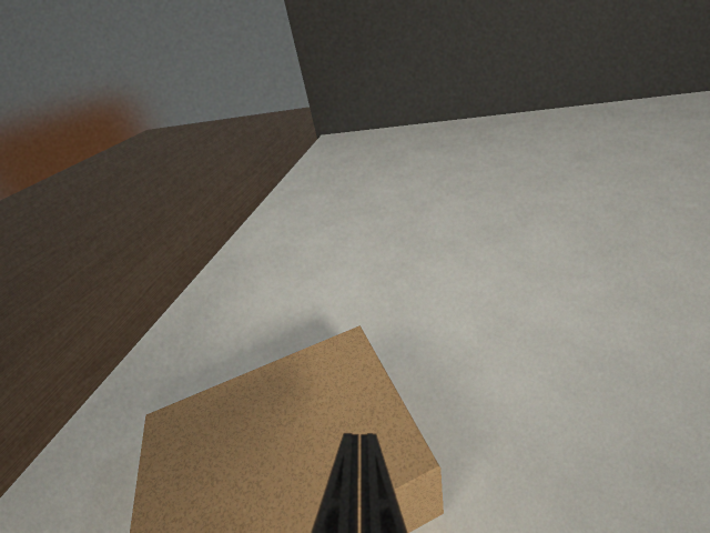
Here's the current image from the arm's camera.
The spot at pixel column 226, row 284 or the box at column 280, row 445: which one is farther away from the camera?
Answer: the spot at pixel column 226, row 284
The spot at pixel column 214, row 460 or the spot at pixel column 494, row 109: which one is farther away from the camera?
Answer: the spot at pixel column 494, row 109
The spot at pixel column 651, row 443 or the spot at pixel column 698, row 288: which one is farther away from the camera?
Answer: the spot at pixel column 698, row 288
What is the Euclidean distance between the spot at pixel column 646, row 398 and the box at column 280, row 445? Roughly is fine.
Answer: ~224 millimetres
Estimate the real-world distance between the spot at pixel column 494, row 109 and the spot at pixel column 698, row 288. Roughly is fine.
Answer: ~527 millimetres
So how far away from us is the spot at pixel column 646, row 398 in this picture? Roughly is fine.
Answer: ~216 millimetres
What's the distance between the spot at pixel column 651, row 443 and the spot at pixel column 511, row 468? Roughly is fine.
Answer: ~80 millimetres
